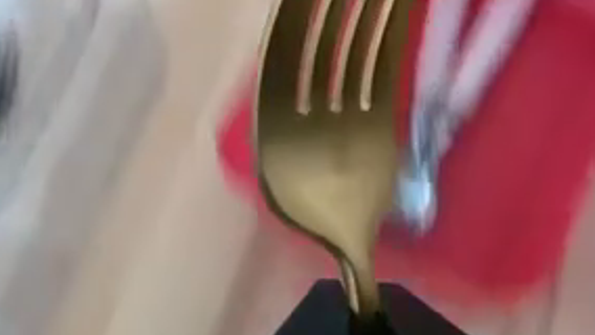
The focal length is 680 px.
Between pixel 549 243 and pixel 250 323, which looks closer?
pixel 549 243

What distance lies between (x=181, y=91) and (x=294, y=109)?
0.797 feet

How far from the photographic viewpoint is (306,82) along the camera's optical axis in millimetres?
99

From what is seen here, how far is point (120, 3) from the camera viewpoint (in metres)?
0.358

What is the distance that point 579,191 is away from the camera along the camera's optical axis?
0.233 m

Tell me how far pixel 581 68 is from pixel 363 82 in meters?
0.248

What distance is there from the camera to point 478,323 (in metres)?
0.277

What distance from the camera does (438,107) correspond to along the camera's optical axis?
305mm

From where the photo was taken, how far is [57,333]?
291 millimetres

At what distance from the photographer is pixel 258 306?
28.8 centimetres

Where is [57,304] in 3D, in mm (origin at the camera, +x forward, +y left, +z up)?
(297, 106, -61)

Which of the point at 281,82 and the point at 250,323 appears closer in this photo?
the point at 281,82

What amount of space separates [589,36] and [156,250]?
0.225m

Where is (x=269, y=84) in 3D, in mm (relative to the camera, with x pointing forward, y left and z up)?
(99, 4, 12)

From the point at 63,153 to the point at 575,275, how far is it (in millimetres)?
238

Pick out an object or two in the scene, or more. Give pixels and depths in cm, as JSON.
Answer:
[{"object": "gold fork", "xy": [367, 40], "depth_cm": 10.0}]

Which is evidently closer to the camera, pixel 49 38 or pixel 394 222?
pixel 394 222

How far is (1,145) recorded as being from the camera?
1.086 feet
